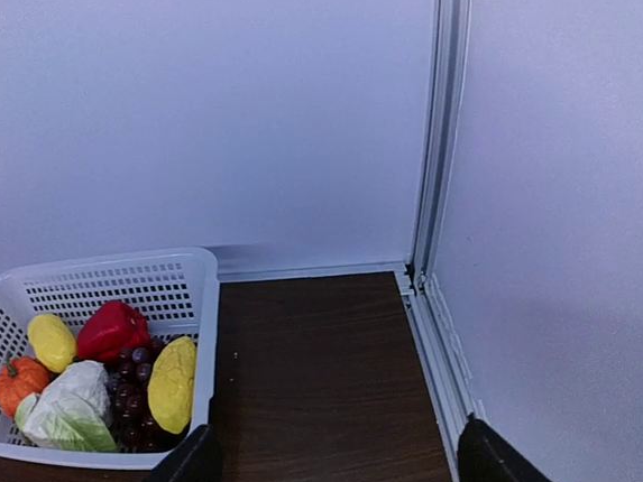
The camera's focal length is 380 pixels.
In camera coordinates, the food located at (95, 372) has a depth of 32.5 cm.
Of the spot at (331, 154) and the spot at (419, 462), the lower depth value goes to the spot at (419, 462).
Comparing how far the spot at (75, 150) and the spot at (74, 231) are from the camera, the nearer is the spot at (75, 150).
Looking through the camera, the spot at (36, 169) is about 44.2 cm away.
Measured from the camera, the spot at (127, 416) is 30.3 cm away.
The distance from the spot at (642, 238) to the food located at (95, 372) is 46.5 cm.
